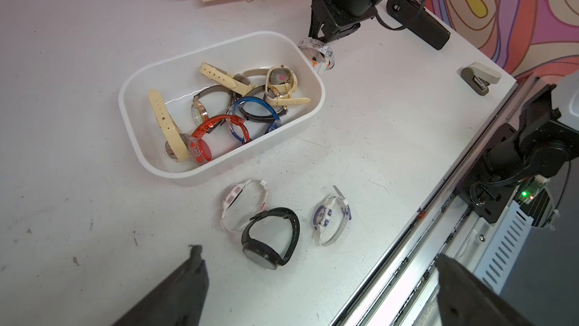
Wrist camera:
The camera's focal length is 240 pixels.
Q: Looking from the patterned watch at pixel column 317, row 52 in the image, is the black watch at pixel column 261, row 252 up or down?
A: down
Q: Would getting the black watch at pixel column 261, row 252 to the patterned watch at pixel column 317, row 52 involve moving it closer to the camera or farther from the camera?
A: farther
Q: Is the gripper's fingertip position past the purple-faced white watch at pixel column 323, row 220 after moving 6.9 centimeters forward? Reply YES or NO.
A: NO
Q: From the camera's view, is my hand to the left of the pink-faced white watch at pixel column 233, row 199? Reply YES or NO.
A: NO
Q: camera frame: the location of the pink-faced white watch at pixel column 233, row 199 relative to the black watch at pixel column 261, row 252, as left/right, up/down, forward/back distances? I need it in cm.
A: 4.0 left; 4.5 up; 3.2 forward
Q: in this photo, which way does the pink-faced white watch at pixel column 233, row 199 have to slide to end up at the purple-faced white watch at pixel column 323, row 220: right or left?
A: right
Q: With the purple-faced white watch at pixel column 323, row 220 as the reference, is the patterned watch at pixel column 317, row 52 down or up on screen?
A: up
